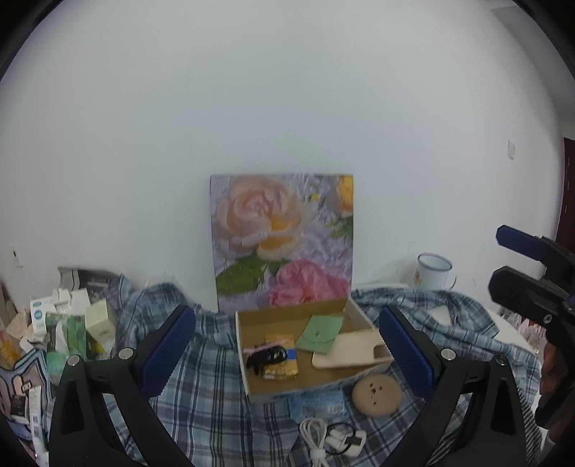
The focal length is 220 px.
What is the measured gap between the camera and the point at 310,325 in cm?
40.7

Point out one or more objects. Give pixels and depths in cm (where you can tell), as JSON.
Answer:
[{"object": "white enamel mug", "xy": [433, 271], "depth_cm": 46.5}, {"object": "green pouch", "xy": [320, 332], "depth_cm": 38.2}, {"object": "round tan disc", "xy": [376, 393], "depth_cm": 25.5}, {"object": "blue plaid cloth", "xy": [208, 377], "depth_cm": 29.4}, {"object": "white cable", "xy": [314, 438]}, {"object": "blue tissue pack", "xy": [316, 406], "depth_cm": 23.5}]

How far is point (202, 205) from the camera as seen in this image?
16.93 inches

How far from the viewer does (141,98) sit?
12.53 inches

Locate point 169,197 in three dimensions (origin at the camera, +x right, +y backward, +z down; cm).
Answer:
(-24.8, -41.0, -9.4)

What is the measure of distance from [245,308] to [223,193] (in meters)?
0.242

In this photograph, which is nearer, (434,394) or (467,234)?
(434,394)

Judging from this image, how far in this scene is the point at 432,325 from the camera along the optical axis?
36.7 centimetres

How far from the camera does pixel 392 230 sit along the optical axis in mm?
545

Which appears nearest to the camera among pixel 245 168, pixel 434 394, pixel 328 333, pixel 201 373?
pixel 434 394

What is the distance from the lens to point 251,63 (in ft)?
1.126

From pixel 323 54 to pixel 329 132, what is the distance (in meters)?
0.197

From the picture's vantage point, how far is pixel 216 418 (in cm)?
22.9

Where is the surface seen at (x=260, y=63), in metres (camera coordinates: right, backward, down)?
(-0.058, -0.346, -0.373)

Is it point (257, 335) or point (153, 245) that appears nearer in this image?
point (257, 335)

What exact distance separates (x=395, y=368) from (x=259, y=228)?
0.369 meters

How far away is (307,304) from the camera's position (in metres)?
0.430

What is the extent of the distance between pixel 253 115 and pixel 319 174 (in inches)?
7.19
